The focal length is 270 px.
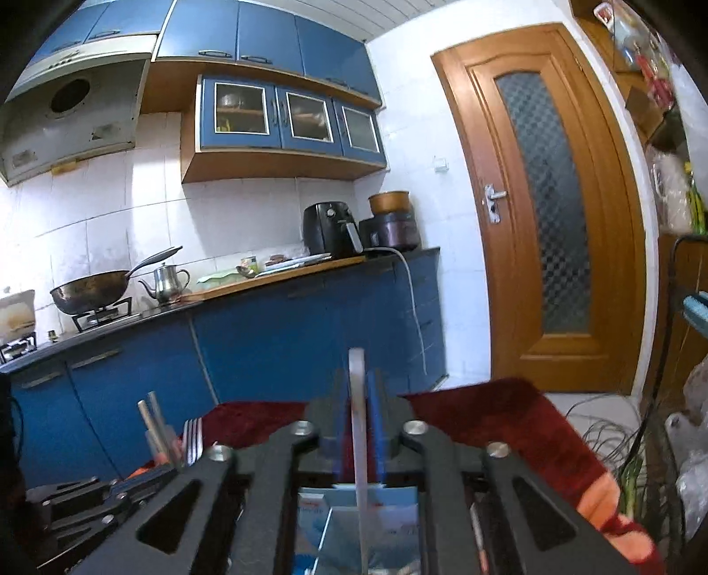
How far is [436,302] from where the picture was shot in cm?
145.7

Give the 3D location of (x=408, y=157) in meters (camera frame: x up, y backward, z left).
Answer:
(0.856, -1.362, -0.304)

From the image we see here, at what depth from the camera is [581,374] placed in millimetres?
939

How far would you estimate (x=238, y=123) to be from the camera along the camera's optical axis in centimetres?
82.9

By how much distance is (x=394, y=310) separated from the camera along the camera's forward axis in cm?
118.0

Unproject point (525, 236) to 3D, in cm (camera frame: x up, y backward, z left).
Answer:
(31.4, -101.2, -76.2)

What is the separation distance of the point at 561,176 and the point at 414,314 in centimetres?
98.0

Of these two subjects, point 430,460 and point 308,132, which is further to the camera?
point 308,132

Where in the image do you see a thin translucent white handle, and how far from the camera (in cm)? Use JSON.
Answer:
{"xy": [359, 420], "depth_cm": 11.4}

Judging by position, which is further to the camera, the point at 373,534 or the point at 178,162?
the point at 178,162

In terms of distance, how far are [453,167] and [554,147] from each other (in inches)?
21.91

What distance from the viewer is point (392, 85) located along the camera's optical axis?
124.4cm

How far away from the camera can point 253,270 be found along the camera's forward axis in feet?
3.390

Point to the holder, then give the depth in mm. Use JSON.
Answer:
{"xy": [354, 522], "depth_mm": 131}

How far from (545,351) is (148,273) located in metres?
1.800

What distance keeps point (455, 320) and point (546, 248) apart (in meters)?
0.653

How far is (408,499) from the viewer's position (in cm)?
12.4

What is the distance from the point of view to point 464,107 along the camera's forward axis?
971mm
